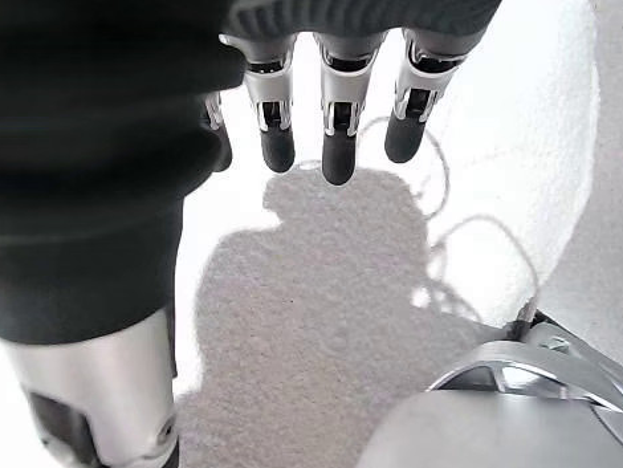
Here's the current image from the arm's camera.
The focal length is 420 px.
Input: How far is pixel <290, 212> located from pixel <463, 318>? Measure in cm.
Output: I'd say 13 cm.
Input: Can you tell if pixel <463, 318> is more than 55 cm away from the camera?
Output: no
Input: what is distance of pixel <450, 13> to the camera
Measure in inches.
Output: That's 3 in.
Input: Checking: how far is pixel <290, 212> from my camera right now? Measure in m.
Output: The depth is 0.27 m.
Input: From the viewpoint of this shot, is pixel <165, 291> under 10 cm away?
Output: yes
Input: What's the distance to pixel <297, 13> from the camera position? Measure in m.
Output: That's 0.07 m.
